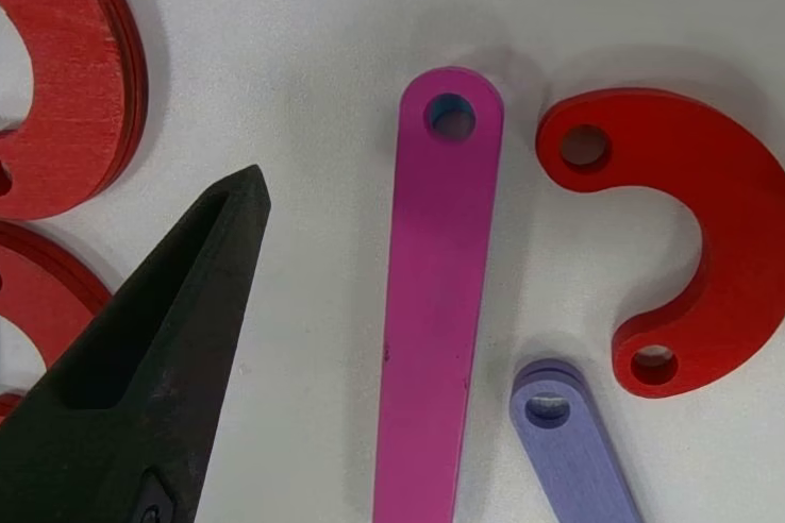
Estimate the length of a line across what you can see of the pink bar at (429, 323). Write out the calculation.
Physical size ≈ 1.9 cm
Endpoints: (386, 320), (476, 327)
Size in the image = √((476 - 386)² + (327 - 320)²) = 90 px
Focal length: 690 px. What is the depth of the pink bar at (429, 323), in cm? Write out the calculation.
Distance from the camera = focal length × physical size / size in the image = 690 × 1.9 / 90 = 14.6 cm
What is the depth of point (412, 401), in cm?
15.4
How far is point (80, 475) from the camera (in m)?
0.068
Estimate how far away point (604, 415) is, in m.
0.163
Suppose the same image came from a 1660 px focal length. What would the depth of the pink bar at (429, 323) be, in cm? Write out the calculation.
Distance from the camera = focal length × physical size / size in the image = 1660 × 1.9 / 90 = 35.0 cm
